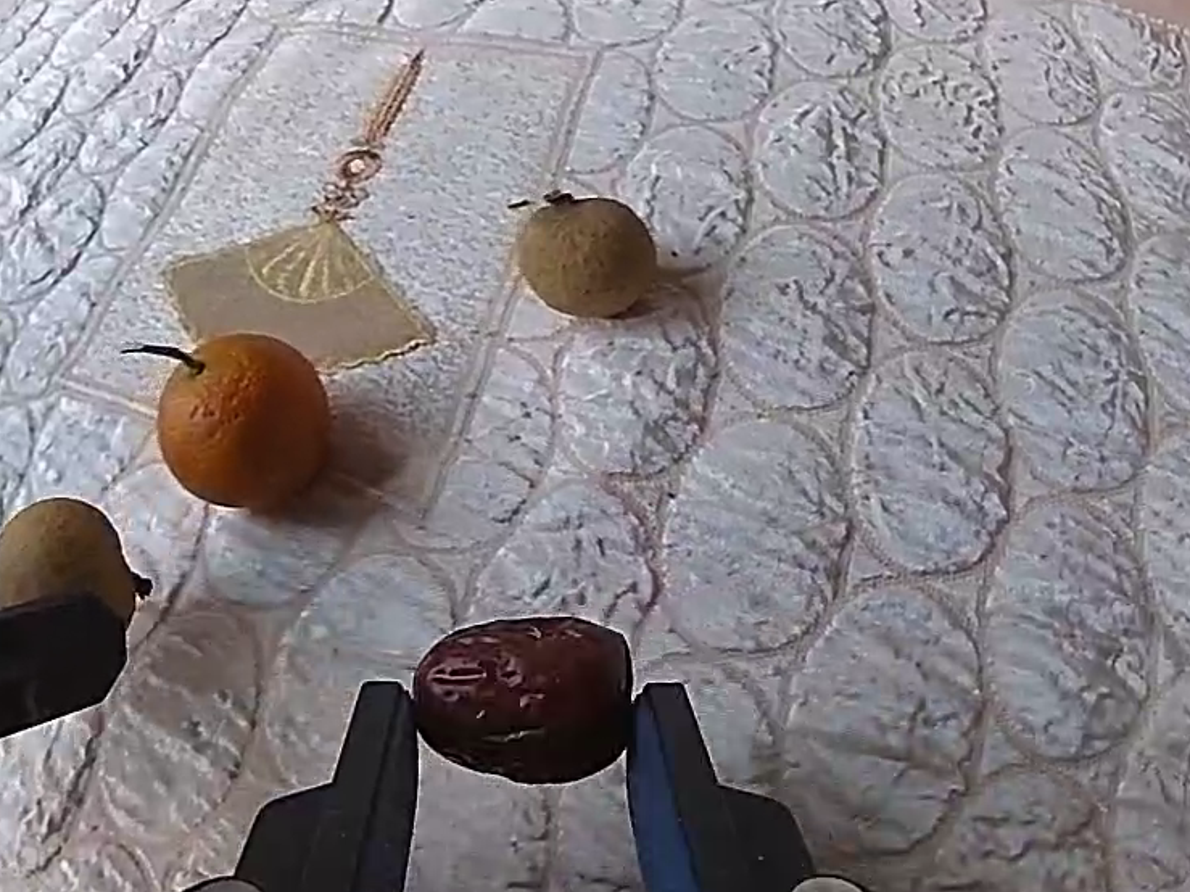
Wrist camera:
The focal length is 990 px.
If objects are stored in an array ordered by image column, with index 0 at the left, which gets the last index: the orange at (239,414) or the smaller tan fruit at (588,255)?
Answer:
the smaller tan fruit
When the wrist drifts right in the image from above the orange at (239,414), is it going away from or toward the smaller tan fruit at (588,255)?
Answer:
toward
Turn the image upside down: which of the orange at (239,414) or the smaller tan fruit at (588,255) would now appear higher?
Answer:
the orange
